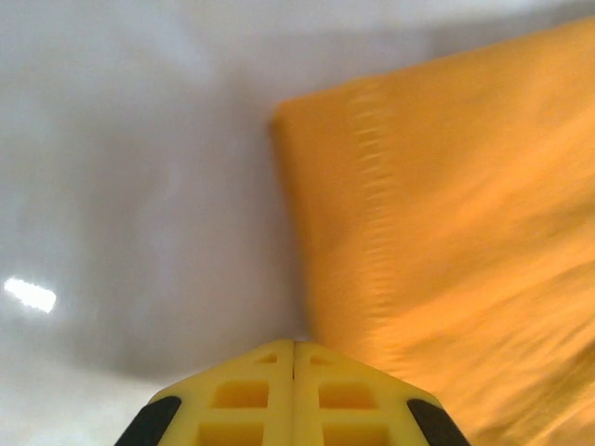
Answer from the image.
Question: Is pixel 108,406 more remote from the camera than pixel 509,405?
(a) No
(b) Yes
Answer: (a)

